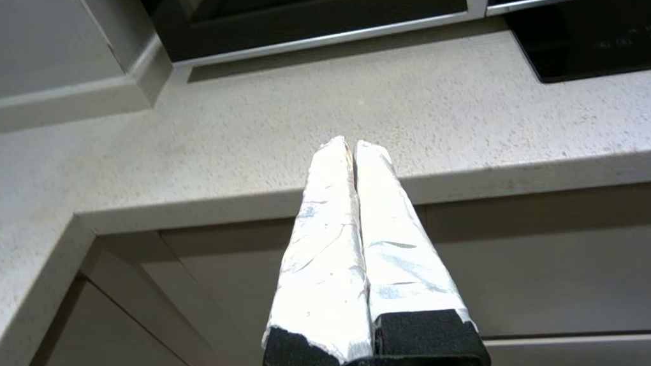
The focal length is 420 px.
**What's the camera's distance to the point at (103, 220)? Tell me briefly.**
44.0 centimetres.

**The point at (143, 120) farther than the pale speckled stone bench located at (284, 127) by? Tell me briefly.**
Close to 7.7 centimetres.

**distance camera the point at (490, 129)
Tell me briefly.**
It's 38.1 centimetres away.

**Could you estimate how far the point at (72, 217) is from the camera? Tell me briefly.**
43.1 centimetres or so.

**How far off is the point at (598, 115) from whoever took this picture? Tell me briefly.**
It's 36.8 centimetres away.

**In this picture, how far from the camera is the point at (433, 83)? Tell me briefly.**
I'd estimate 44.4 centimetres.

